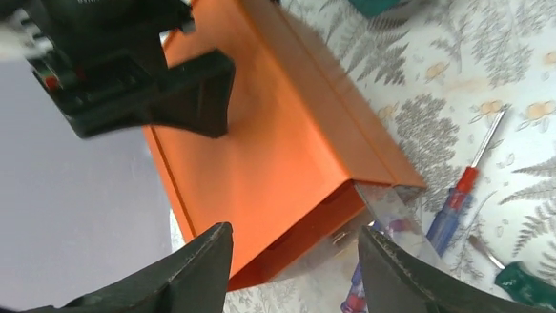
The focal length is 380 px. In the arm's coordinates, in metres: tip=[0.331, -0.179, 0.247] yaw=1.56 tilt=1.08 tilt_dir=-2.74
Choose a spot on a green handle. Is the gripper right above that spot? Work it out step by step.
Green handle: pixel (526, 289)
Spot straight below the gripper: (446, 222)
Offset right in the picture ≈ 0.059 m
Offset up in the picture ≈ -0.047 m
Picture right, in the arm's axes = (cos(yaw), sin(yaw)) = (cos(1.56), sin(1.56)) = (0.011, 1.000)
Picture up, in the arm's axes = (-sin(yaw), cos(yaw)) = (-1.000, 0.011)
Move = offset right × picture right + offset up × picture up = 0.059 × (0.011, 1.000) + (-0.047) × (-1.000, 0.011) = (0.048, 0.058) m
Target = tip + move = (0.331, -0.179) + (0.048, 0.058) = (0.379, -0.121) m
Length of the move = √(0.048² + 0.058²) = 0.075 m
Lined up (within 0.02 m)? 0.075 ≥ 0.02, so no
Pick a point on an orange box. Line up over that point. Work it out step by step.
Orange box: pixel (303, 137)
Spot straight below the gripper: (446, 222)
Offset right in the picture ≈ -0.055 m
Offset up in the picture ≈ 0.058 m
Picture right, in the arm's axes = (cos(yaw), sin(yaw)) = (cos(1.56), sin(1.56)) = (0.011, 1.000)
Picture up, in the arm's axes = (-sin(yaw), cos(yaw)) = (-1.000, 0.011)
Move = offset right × picture right + offset up × picture up = -0.055 × (0.011, 1.000) + 0.058 × (-1.000, 0.011) = (-0.059, -0.054) m
Target = tip + move = (0.331, -0.179) + (-0.059, -0.054) = (0.272, -0.233) m
Length of the move = √((-0.059)² + (-0.054)²) = 0.080 m
Lined up to begin with (within 0.02 m)? 0.080 ≥ 0.02, so no
